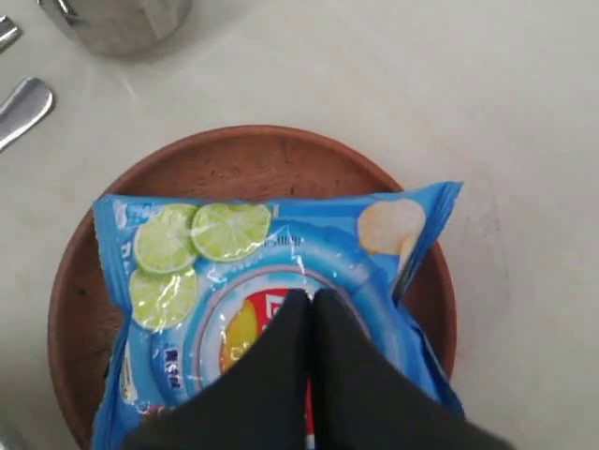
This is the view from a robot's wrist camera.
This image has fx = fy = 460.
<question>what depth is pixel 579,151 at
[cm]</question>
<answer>21.5cm</answer>
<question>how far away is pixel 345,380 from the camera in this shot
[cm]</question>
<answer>7.4cm</answer>
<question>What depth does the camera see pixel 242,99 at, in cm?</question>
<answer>21.0cm</answer>
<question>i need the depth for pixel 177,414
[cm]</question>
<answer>6.1cm</answer>
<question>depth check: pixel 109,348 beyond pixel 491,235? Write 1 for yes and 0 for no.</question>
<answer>0</answer>
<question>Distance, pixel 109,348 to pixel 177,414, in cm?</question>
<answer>12.9cm</answer>
